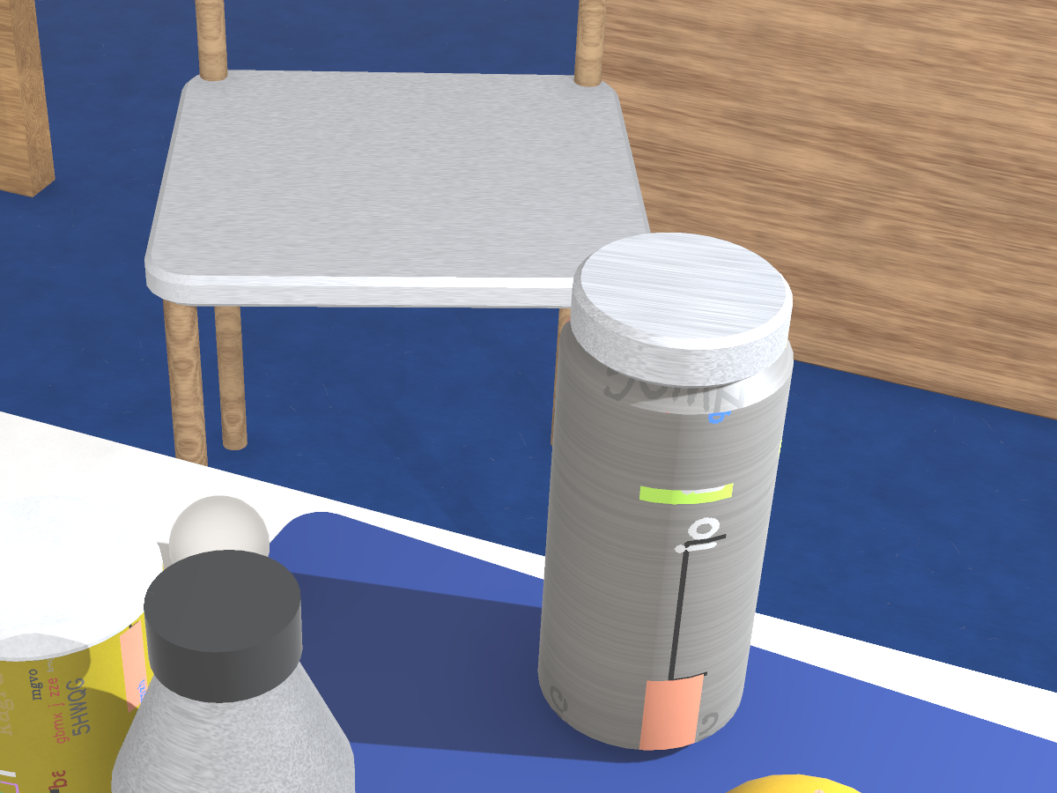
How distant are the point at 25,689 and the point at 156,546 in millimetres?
43

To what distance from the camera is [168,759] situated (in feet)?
1.16

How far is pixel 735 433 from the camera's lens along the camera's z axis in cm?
46.6

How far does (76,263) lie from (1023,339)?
122.1cm

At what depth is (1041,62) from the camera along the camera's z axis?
197.2cm

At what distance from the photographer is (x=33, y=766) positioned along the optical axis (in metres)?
0.39

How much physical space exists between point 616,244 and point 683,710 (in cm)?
13.7

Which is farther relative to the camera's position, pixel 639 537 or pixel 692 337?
pixel 639 537

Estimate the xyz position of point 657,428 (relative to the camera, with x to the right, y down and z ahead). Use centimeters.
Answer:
(3.3, 0.8, 46.2)

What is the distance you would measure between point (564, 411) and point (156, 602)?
0.16 m

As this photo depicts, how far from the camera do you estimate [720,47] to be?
2.09 meters

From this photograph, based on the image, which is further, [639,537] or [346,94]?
[346,94]

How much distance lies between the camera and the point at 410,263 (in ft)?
5.04

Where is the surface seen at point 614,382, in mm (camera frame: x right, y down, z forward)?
(22, -4, 464)

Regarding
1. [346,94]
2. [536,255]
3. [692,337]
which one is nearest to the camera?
[692,337]

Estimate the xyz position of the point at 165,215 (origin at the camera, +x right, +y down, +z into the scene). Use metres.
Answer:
(-0.319, -0.159, 1.587)

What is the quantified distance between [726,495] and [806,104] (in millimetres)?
1678

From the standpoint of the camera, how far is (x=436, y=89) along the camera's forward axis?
182.4 centimetres

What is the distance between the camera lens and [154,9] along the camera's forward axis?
3.11m

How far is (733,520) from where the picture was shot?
48.4 centimetres

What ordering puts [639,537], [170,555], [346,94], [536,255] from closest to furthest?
[639,537] < [170,555] < [536,255] < [346,94]

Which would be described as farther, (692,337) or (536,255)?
(536,255)
